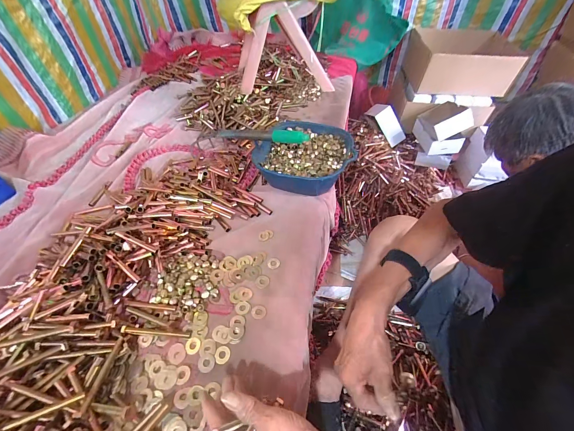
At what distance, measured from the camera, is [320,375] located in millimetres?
595

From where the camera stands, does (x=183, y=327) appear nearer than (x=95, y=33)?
Yes

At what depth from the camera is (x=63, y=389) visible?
1.165 feet

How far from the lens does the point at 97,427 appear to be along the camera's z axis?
0.334 m

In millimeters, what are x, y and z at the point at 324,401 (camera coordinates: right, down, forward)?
(82, 402, 581)

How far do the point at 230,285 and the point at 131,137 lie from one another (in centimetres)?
65.1

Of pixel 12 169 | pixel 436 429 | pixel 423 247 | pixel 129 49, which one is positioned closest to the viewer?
pixel 423 247

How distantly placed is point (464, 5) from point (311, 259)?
141.9 cm

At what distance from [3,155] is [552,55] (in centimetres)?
211.7

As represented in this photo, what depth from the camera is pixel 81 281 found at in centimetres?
45.1

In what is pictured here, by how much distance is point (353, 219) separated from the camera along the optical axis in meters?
1.094

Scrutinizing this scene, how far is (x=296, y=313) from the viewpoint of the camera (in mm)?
451

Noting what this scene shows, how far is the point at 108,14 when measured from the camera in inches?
39.88

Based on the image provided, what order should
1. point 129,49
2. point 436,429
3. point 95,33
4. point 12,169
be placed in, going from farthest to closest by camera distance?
point 129,49 > point 95,33 > point 12,169 > point 436,429

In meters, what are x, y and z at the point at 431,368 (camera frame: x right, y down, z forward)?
(0.362, 0.384, 0.674)

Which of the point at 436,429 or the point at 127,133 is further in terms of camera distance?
the point at 127,133

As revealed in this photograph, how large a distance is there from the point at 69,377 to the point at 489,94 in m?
1.591

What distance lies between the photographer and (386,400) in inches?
14.08

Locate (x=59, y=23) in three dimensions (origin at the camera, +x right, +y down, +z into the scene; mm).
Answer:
(-725, -610, 856)

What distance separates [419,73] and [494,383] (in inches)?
57.32

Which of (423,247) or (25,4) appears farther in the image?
(25,4)

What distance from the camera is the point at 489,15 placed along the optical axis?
118.0 cm

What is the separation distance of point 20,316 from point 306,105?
3.037ft
